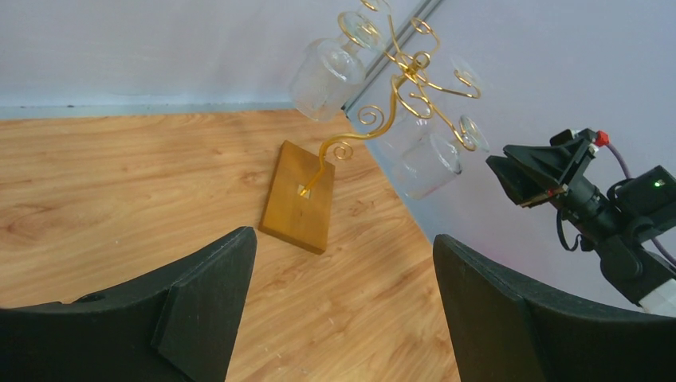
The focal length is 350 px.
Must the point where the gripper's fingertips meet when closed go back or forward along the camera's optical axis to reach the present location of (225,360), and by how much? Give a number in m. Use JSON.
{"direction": "back", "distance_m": 0.034}

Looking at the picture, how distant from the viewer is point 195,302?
9.1cm

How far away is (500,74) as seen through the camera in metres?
0.706

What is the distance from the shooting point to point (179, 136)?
569 millimetres

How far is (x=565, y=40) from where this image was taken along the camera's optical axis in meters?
0.623

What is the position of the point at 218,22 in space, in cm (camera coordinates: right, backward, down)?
(-19.2, -52.3, -26.4)

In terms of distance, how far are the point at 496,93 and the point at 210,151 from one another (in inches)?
22.87

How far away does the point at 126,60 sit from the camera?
0.490m

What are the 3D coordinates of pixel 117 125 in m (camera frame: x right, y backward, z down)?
(-0.342, -0.515, -0.105)

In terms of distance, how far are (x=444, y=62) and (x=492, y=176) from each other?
0.911 ft

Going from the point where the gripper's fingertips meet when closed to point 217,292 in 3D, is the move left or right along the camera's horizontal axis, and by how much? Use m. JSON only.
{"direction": "left", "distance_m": 0.039}

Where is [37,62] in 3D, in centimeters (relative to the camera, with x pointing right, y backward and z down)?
(-38.4, -42.6, -16.6)

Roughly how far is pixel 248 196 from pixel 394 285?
0.325 m

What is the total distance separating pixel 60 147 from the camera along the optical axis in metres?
0.450

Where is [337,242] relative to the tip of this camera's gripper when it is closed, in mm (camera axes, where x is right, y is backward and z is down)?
(-12, -496, 71)

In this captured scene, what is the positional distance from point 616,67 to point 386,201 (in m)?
0.491

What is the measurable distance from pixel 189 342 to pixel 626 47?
762 mm

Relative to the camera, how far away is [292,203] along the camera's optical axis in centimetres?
60.6

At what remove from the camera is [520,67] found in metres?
0.679

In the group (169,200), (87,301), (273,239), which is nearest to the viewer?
(87,301)

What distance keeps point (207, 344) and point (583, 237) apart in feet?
1.725

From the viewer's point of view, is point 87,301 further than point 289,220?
No

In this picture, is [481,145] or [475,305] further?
[481,145]

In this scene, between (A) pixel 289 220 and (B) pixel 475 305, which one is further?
(A) pixel 289 220

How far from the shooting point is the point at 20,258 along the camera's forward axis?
0.367 m

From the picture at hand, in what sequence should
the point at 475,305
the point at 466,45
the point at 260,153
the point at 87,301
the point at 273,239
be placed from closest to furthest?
the point at 87,301
the point at 475,305
the point at 273,239
the point at 260,153
the point at 466,45

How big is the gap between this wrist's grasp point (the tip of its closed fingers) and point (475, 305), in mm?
65
